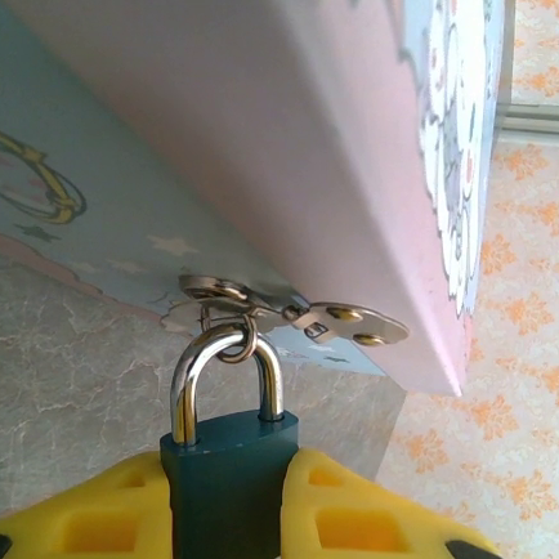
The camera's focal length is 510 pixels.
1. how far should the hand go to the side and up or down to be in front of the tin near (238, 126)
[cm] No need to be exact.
right 0, up 7
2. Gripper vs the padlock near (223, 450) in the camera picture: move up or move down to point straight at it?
up
